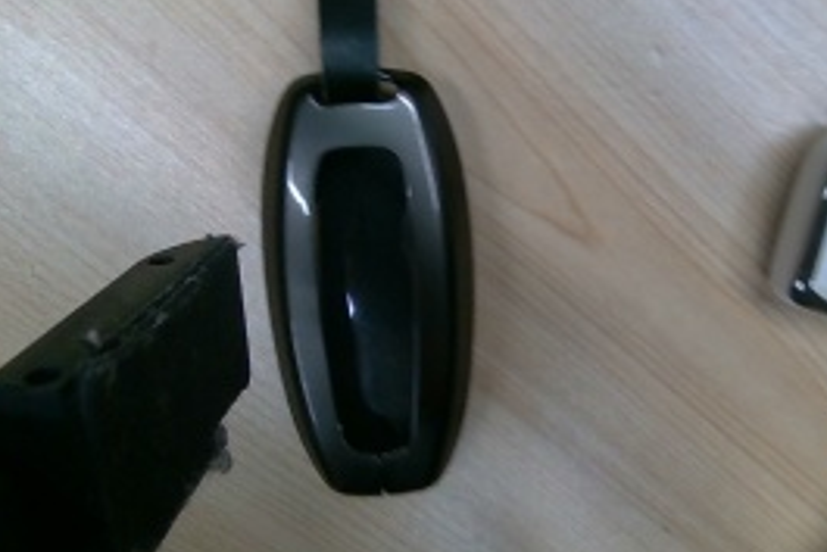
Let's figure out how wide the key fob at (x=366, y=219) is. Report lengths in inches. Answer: I'd put it at 1.5 inches.
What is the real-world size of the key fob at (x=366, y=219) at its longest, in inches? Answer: around 3.1 inches
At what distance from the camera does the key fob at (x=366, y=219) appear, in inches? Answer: Looks like 5.1 inches.
